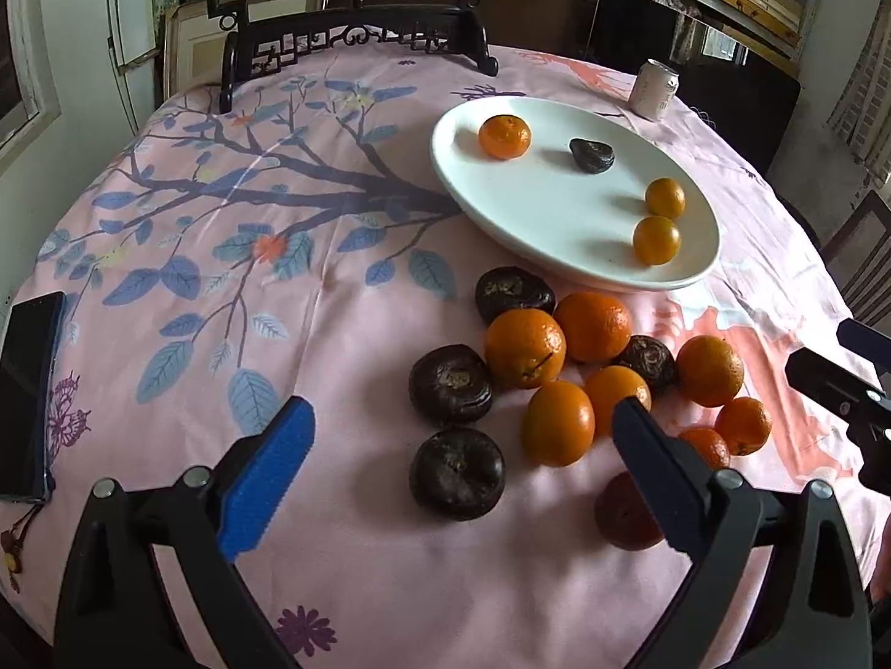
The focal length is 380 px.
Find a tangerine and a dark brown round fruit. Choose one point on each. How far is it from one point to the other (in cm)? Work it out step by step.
Tangerine: pixel (524, 341), depth ~ 17.0 cm
Dark brown round fruit: pixel (623, 519), depth ~ 13.0 cm
Difference in the image plane ~ 8.5 cm
Depth difference = 17.0 - 13.0 = 4.0 cm
Total distance = sqrt(difference in the image plane**2 + depth difference**2) = sqrt(8.5**2 + 4.0**2) = 9.4 cm
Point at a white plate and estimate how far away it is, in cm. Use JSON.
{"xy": [565, 218], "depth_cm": 27.8}
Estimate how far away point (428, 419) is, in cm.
16.6
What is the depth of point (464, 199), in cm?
22.5
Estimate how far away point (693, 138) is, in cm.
47.3
